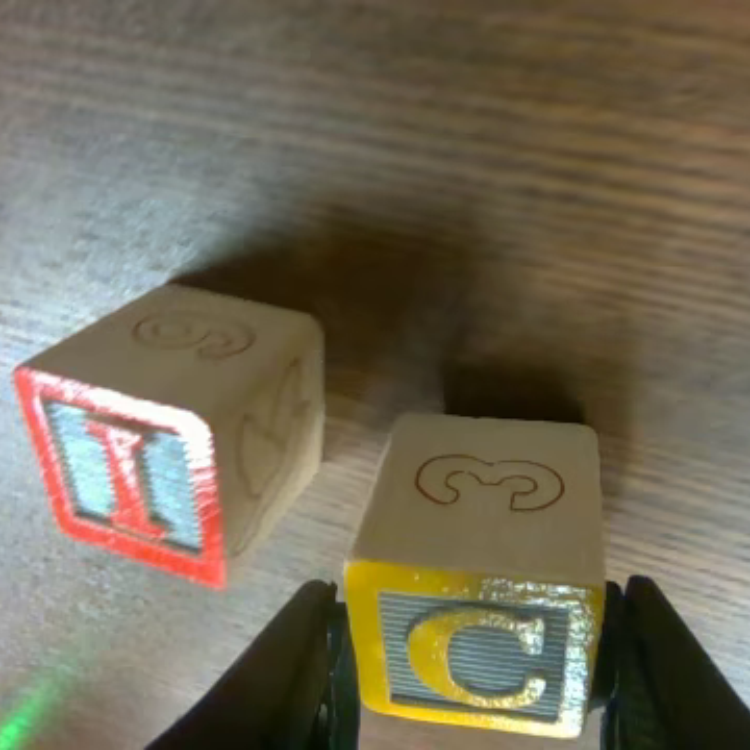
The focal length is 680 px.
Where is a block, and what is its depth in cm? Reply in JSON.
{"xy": [173, 398], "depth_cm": 8.4}
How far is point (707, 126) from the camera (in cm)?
7.7
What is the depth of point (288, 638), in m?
0.072
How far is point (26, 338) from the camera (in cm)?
12.9
